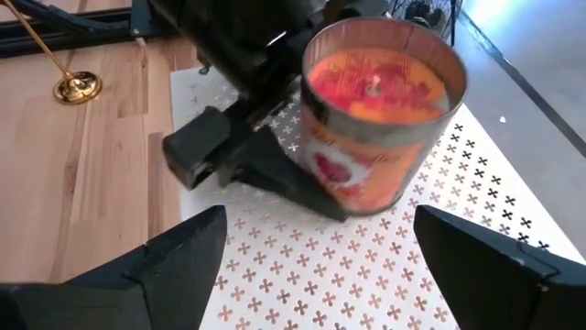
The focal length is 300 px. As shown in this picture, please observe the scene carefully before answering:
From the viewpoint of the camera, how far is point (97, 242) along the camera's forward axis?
1.084 feet

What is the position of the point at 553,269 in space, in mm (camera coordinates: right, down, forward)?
(53, 22, 61)

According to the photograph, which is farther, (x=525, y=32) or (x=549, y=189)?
(x=525, y=32)

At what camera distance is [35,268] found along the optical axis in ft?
1.03

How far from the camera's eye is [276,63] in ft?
0.56

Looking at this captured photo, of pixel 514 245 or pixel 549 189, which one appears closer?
pixel 514 245

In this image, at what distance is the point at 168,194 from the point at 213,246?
303 millimetres

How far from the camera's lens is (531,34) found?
2048mm

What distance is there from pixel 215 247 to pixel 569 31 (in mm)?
2921

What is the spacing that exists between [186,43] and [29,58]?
25.4 cm

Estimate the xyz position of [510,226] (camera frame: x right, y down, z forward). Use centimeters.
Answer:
(13.3, 3.9, 18.6)

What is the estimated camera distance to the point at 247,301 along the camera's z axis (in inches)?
6.32

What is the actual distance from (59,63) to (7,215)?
0.22 m

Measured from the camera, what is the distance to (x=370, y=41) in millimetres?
157

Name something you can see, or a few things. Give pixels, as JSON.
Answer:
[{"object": "jar candle", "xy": [380, 109]}]

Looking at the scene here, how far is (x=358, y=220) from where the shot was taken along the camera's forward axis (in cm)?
18.7

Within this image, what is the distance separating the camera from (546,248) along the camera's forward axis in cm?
17.8

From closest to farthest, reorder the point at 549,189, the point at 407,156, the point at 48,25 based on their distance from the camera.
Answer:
1. the point at 407,156
2. the point at 48,25
3. the point at 549,189
